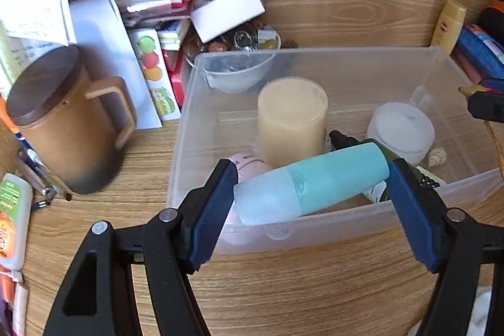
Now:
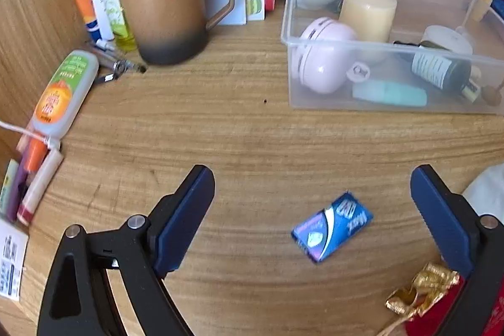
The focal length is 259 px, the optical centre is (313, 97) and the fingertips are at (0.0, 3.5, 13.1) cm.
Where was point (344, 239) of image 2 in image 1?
out of view
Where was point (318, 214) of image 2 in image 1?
out of view
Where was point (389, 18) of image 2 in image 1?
[317, 129]
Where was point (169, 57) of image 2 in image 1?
[87, 187]
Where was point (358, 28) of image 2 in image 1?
[280, 149]
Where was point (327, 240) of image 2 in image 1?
out of view
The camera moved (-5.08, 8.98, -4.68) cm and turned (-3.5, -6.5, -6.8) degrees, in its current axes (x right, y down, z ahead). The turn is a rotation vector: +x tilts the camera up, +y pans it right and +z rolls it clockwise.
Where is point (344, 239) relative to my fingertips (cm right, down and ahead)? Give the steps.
Same point in image 1: out of view, so can't triangulate
Estimated depth ≈ 14.3 cm
Right of the camera ≈ 1.9 cm
Down from the camera ≈ 8.8 cm
From the fingertips = (right, down, depth) − fingertips = (1.9, 8.8, 14.3) − (0.0, 3.5, 13.1) = (1.9, 5.3, 1.2) cm
Would closing now pinch that exact spot? no
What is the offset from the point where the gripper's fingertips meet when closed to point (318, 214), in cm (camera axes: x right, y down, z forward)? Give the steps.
Same point in image 1: out of view, so can't triangulate
Estimated depth ≈ 15.4 cm
Right of the camera ≈ 0.3 cm
Down from the camera ≈ 7.5 cm
From the fingertips = (right, down, depth) − fingertips = (0.3, 7.5, 15.4) − (0.0, 3.5, 13.1) = (0.3, 4.0, 2.3) cm
Would closing now pinch that exact spot? no
